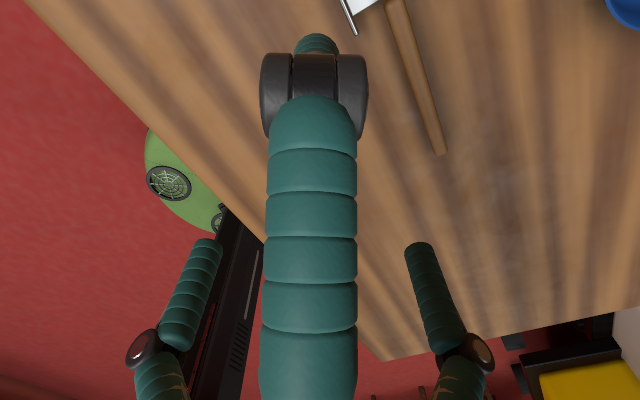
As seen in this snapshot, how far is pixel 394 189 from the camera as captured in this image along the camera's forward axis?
0.314 metres

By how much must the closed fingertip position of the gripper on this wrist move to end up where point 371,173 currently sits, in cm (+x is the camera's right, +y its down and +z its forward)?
(5.2, -2.6, 16.9)

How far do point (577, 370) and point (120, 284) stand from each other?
2.491 meters

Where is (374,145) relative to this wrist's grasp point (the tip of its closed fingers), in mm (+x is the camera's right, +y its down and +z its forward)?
(51, -50, 149)

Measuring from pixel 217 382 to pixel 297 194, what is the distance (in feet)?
2.188

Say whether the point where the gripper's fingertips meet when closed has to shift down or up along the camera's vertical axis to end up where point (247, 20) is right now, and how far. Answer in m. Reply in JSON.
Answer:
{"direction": "up", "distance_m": 0.125}

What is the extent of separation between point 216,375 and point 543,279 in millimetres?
568

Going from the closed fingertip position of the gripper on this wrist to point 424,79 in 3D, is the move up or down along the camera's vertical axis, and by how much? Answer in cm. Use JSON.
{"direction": "up", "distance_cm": 8.5}

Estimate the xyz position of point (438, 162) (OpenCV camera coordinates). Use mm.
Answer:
(111, -35, 293)

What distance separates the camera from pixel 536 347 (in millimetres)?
2228

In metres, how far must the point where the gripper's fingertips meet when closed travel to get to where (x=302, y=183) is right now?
0.092

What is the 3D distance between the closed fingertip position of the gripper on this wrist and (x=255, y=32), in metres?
0.156

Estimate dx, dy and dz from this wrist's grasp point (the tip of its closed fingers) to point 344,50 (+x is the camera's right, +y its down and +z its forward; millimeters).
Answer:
(20, -110, 98)

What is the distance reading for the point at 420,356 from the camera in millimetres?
2326

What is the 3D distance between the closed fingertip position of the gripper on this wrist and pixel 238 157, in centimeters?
17.8

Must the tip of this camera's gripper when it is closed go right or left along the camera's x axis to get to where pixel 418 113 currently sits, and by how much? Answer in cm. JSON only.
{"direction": "right", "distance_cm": 8.5}

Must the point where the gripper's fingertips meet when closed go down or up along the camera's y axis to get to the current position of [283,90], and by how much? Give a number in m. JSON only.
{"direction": "up", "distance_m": 0.016}

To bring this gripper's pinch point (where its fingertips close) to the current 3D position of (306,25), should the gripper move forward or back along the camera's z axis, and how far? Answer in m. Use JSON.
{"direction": "forward", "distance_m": 0.087}

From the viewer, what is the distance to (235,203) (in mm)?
327

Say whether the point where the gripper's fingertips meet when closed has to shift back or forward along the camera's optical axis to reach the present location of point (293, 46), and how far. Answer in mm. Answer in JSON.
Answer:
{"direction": "forward", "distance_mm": 96}
